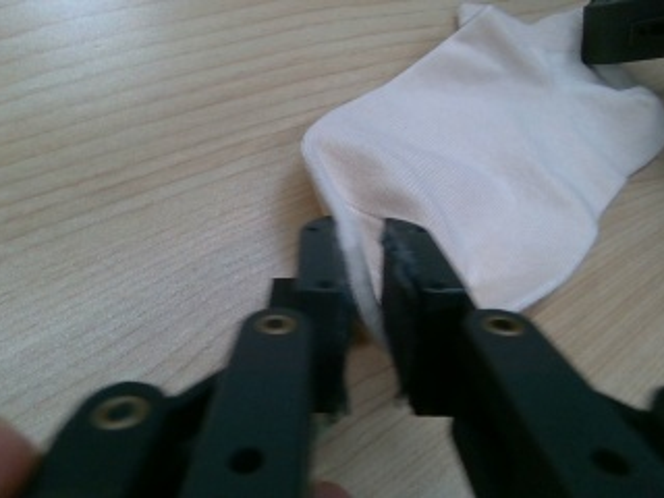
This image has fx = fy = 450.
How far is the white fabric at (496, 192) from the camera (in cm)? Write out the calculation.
True size: about 8.4 cm
Endpoints: (401, 74), (565, 278)
Size in pixels = sqrt((565 - 401)^2 + (278 - 74)^2) = 262 px
Distance = focal length * true size / size in pixels = 450 * 8.4 / 262 = 14.4 cm
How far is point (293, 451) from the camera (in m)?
0.050
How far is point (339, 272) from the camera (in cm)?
8.6
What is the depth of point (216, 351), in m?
0.100
